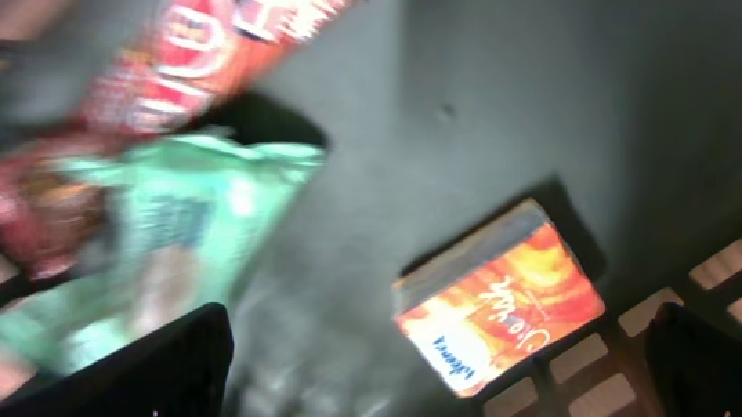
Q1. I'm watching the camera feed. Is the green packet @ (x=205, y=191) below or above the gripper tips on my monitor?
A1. above

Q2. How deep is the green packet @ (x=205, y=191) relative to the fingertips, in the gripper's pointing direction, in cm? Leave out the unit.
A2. 6.6

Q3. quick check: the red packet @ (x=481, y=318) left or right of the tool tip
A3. right

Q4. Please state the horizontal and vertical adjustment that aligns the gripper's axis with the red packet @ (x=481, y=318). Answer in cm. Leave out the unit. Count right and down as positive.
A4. [1.8, 6.2]

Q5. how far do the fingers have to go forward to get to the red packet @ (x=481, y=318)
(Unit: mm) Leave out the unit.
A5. 66

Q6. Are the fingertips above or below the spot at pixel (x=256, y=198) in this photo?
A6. below

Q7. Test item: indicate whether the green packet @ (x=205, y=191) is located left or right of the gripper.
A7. left

